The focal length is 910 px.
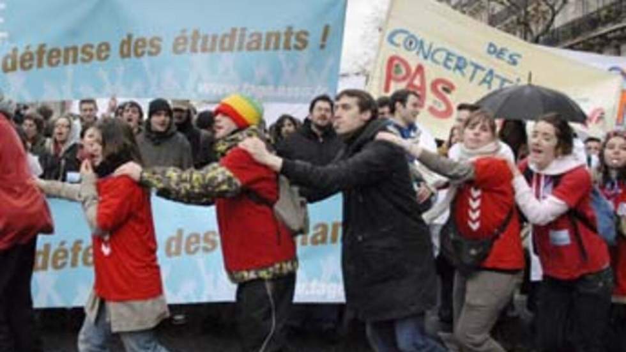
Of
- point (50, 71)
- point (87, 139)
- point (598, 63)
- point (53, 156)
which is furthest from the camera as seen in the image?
point (598, 63)

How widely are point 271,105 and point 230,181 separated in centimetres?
613

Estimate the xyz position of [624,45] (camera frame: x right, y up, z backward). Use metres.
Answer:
(11.63, 4.89, -33.84)

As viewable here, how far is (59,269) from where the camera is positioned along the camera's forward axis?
23.1ft

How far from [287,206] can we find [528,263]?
138 inches

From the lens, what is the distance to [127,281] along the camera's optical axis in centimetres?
507

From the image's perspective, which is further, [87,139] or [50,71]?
[50,71]

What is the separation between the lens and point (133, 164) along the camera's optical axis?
501cm

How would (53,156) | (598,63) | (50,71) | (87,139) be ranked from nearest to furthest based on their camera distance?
(87,139) → (50,71) → (53,156) → (598,63)

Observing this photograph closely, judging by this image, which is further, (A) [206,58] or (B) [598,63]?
(B) [598,63]

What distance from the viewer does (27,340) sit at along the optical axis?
19.0 ft

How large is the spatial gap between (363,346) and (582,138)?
4214 millimetres

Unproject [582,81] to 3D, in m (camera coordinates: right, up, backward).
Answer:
(2.85, 1.00, -9.58)

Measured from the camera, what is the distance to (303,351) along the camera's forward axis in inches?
274

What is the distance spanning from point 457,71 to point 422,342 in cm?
434

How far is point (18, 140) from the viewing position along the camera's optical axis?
577 cm

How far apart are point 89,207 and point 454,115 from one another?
15.3 feet

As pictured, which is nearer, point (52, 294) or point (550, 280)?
point (550, 280)

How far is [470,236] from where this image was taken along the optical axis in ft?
18.0

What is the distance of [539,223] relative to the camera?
546 centimetres

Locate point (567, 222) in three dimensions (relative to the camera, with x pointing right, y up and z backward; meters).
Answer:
(1.56, -0.29, -5.55)

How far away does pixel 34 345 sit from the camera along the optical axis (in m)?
5.81

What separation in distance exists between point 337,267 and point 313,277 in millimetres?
203
